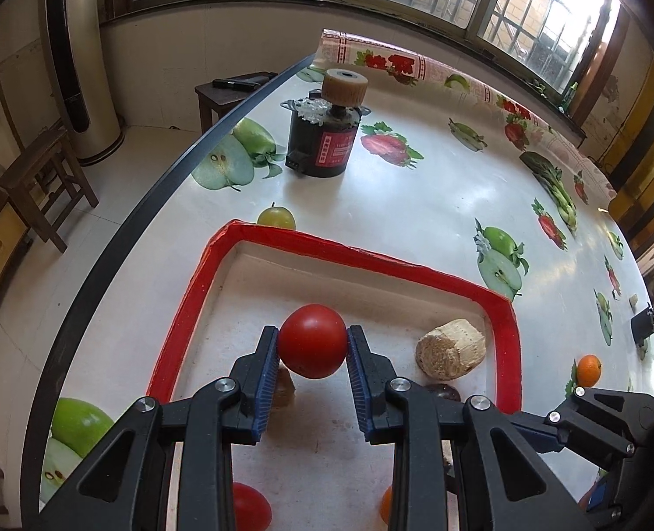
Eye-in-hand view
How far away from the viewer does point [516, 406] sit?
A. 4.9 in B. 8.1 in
A

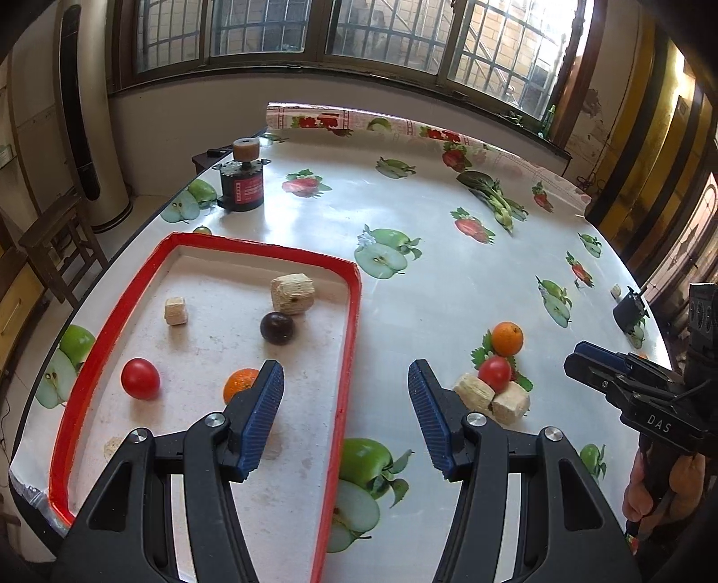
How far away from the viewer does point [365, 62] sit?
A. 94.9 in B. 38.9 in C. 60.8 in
B

